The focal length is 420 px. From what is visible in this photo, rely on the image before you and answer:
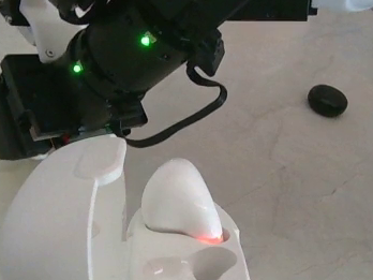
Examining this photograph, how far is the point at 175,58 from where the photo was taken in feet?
0.77

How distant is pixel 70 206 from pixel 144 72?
187 millimetres

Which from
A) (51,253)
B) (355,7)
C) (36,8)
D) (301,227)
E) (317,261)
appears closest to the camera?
(51,253)

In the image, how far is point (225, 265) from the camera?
7.2 centimetres

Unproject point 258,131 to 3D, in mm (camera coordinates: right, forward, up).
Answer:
(80, 468, 9)

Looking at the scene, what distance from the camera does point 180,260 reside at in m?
0.07

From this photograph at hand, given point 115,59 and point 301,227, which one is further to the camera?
point 301,227

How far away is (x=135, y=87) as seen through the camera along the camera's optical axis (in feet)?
0.84

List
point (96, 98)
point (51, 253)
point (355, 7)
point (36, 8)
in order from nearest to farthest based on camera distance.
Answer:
point (51, 253) → point (355, 7) → point (96, 98) → point (36, 8)

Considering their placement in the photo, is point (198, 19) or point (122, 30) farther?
point (122, 30)

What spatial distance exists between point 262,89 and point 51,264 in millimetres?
496

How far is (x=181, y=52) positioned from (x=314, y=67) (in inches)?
16.76

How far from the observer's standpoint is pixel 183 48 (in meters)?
0.23

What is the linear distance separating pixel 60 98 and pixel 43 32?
0.05 m

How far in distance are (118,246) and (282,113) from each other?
45.5 cm

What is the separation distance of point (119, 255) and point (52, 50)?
0.26 meters

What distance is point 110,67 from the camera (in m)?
0.25

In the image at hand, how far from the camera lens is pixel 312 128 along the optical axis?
0.50 m

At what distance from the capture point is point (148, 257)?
0.07 m

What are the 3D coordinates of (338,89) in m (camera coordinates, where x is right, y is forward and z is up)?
(0.192, 0.535, 0.063)

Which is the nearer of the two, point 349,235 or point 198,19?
point 198,19

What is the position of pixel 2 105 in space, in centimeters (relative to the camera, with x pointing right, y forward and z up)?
(-13.2, 30.1, 2.5)

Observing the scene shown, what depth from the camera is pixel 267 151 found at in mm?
445
